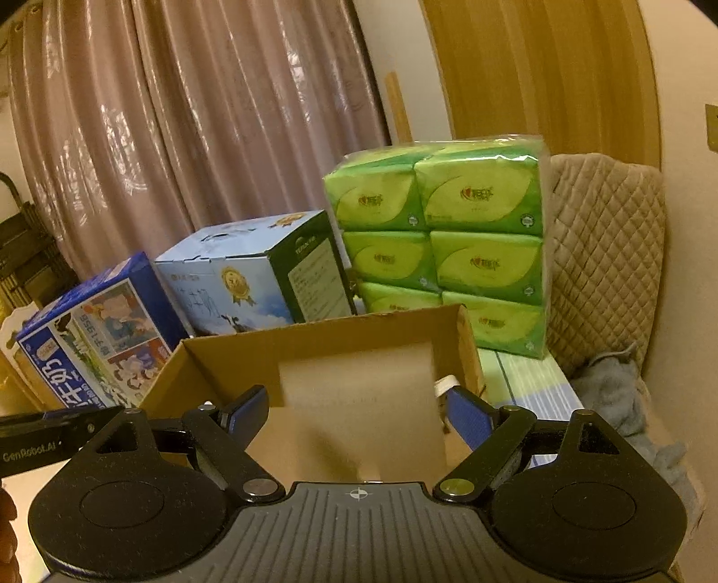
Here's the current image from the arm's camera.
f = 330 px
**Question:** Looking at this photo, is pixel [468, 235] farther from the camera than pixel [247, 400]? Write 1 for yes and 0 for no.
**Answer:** 1

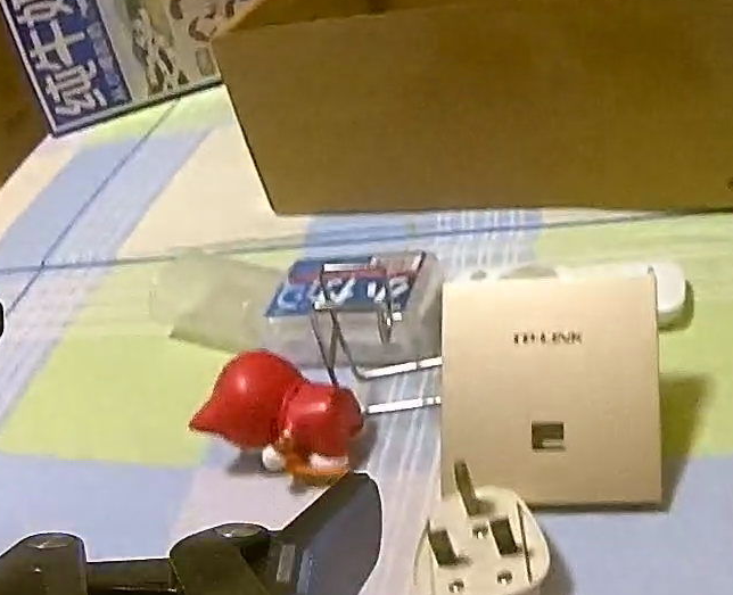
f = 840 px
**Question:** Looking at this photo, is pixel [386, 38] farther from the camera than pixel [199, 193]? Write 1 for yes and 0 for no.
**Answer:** 0

